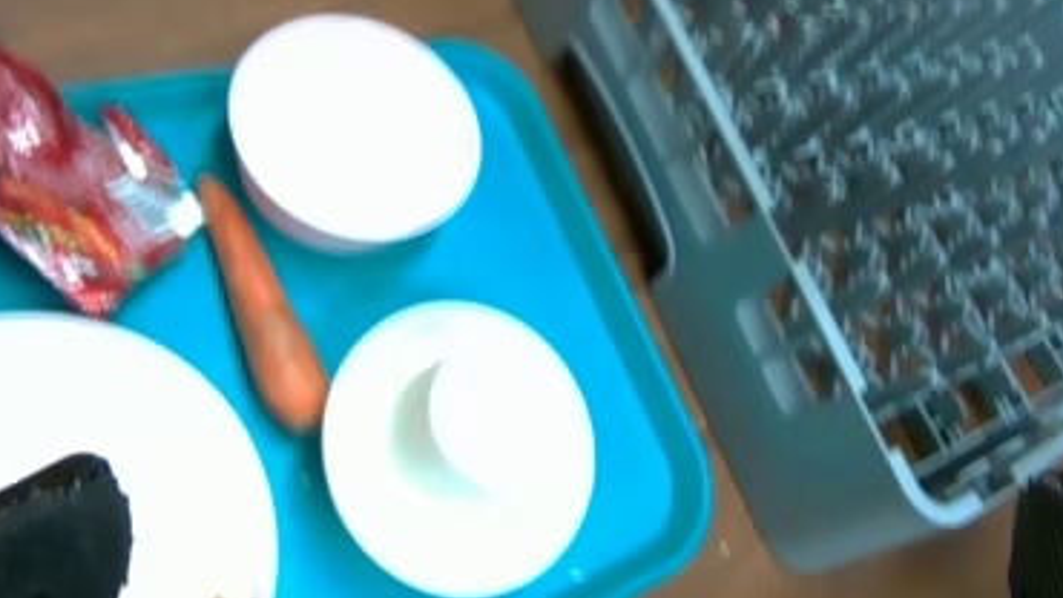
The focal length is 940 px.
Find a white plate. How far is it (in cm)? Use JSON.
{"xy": [463, 458], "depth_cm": 34.4}
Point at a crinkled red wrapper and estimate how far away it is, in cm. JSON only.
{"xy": [73, 185], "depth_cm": 39.5}
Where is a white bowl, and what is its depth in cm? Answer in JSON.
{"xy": [354, 125], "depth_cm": 46.8}
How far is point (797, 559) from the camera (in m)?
0.477
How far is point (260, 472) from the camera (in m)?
0.375
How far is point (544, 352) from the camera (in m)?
0.392
